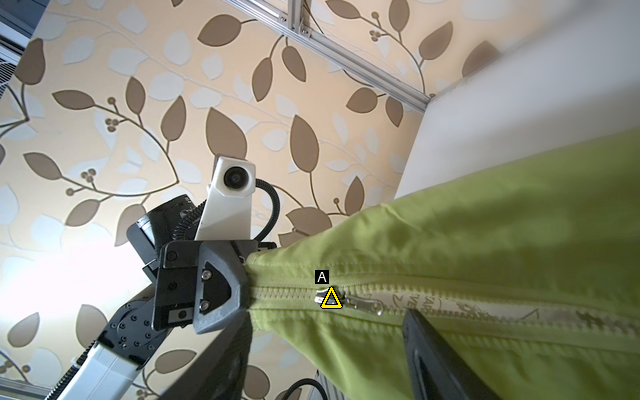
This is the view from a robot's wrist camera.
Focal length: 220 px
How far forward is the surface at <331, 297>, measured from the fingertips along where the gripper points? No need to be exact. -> about 2 centimetres
